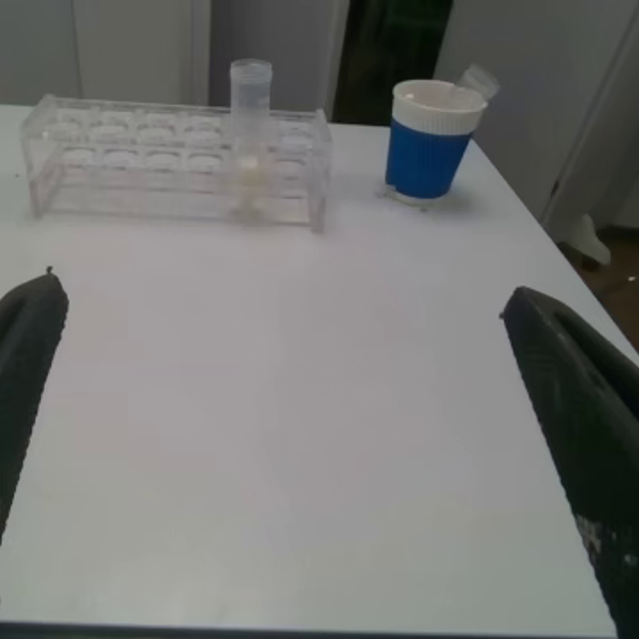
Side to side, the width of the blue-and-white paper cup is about 2.5 inches.
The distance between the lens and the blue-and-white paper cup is 19.7 inches.
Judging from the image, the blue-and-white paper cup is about 4.0 inches long.
